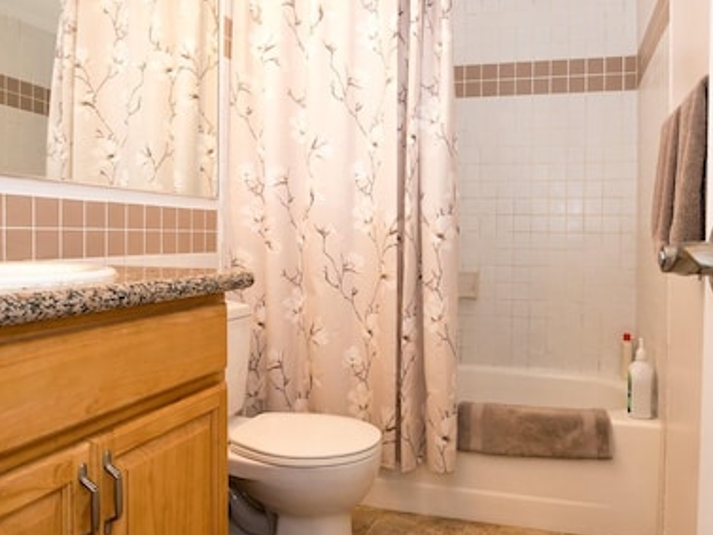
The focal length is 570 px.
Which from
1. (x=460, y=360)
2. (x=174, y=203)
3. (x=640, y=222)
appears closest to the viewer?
(x=174, y=203)

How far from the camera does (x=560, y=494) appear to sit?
1898mm

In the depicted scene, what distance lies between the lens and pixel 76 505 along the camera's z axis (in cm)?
91

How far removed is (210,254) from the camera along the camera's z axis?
210 centimetres

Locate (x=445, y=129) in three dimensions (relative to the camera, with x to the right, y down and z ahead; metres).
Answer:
(0.29, -0.45, 1.82)

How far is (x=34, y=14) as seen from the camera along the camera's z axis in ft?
4.73

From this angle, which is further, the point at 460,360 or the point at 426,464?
the point at 460,360

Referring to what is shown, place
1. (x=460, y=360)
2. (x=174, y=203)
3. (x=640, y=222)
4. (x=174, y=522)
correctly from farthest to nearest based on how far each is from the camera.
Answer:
(x=460, y=360) > (x=640, y=222) > (x=174, y=203) > (x=174, y=522)

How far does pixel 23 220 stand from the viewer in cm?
141

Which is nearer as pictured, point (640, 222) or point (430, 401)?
point (430, 401)

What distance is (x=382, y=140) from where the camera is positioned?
1897 mm

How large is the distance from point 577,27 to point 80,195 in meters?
2.20

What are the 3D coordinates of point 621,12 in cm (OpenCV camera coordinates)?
(120, -115, 244)

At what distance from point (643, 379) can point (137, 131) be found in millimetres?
1827

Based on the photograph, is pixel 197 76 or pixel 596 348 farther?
pixel 596 348

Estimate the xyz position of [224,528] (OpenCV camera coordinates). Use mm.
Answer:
(-279, 559, 1269)

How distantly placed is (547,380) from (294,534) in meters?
1.45

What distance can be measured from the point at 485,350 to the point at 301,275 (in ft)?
3.76

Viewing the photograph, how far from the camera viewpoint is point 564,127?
257cm

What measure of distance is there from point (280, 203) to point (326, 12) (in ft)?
2.23

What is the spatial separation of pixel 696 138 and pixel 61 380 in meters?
1.24

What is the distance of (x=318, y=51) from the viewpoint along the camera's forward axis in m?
1.96

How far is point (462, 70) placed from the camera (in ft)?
8.97
